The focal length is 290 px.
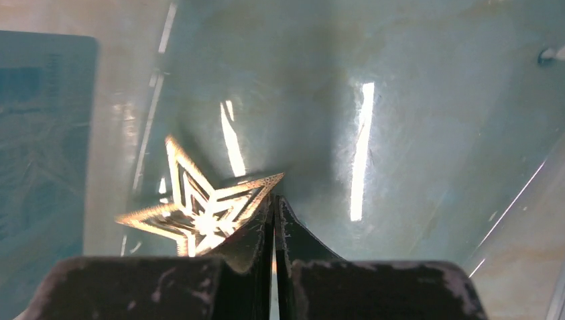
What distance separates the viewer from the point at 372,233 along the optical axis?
161 millimetres

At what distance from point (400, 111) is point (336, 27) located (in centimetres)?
4.8

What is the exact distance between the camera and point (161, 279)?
33 mm

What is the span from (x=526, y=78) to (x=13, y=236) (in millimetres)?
222

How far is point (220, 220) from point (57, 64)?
0.105 meters

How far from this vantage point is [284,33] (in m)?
0.128

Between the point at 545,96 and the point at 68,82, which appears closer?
the point at 68,82

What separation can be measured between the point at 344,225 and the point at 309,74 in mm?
84

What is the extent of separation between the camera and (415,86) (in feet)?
0.431

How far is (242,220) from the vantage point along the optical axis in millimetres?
165

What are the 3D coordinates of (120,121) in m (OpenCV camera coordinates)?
(-0.085, -0.020, 0.151)

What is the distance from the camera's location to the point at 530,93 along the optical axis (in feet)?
0.419

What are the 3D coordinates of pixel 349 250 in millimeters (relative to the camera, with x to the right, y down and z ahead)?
(39, 52, 167)

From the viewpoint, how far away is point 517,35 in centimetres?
12.0

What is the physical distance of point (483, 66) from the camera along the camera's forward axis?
125 mm

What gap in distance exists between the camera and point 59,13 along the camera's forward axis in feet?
0.442

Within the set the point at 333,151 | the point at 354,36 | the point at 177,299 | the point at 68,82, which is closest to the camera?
the point at 177,299

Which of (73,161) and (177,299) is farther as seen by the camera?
(73,161)

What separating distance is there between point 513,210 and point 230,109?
15.4cm

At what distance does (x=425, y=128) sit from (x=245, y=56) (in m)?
0.091

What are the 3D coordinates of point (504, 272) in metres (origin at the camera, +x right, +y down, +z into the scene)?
(0.126, 0.064, 0.162)

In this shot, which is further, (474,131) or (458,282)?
(474,131)

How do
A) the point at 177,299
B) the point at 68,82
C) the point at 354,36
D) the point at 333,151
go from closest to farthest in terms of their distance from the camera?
the point at 177,299 → the point at 68,82 → the point at 354,36 → the point at 333,151
